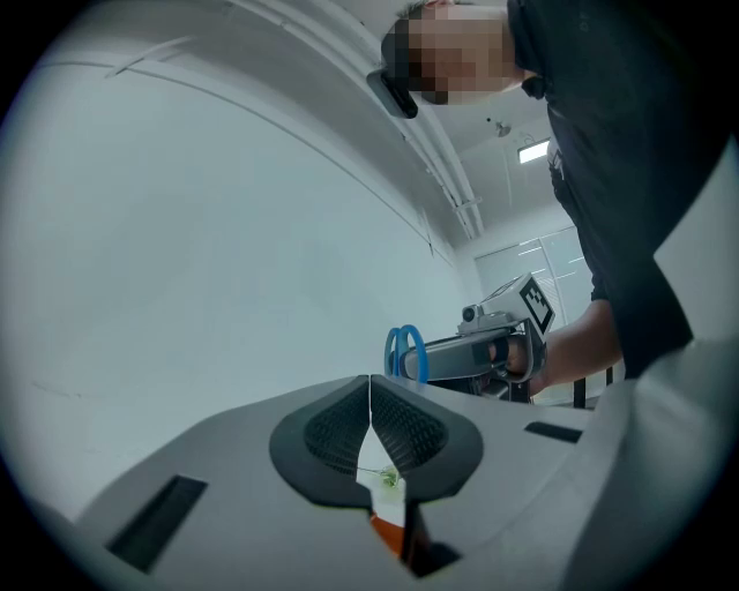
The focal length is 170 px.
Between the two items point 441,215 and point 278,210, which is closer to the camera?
point 278,210

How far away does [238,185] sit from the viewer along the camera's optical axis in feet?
1.367

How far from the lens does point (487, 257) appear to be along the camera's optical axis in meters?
2.369

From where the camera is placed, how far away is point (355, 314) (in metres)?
0.682

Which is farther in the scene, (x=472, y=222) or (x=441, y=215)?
(x=441, y=215)

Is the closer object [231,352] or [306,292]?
[231,352]

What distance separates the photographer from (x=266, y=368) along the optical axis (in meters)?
0.392

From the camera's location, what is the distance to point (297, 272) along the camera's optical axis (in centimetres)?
53.2

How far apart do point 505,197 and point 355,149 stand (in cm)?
261.0

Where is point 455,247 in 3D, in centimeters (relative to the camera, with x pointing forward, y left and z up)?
(265.6, -141.0, 76.9)

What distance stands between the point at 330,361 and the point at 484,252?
279.1 cm

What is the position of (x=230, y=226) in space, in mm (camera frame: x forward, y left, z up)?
(390, 387, 187)

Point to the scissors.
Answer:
(401,350)

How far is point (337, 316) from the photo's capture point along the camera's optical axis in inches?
24.16

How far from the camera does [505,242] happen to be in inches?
86.79

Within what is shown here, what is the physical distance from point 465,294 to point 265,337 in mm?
2660

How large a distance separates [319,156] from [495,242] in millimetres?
2697

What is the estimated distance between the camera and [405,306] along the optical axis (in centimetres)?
100.8
